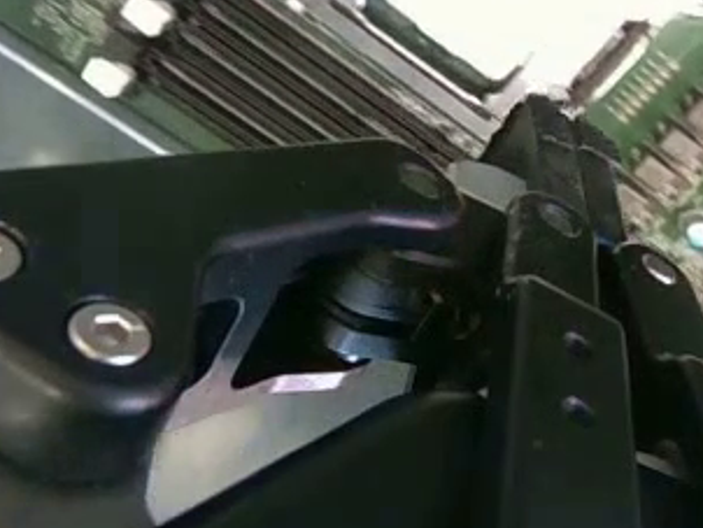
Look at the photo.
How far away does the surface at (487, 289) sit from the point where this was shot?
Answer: 10.7 centimeters.
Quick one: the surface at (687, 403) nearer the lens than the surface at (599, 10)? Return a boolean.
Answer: True
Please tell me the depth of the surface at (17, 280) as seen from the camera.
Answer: 7.5 centimeters.
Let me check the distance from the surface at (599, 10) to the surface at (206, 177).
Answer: 15.2 centimeters.
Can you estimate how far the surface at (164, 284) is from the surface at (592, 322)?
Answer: 4.3 centimeters.
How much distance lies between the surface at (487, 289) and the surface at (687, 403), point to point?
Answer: 2.6 centimeters.
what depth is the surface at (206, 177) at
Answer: 9.5 centimeters.
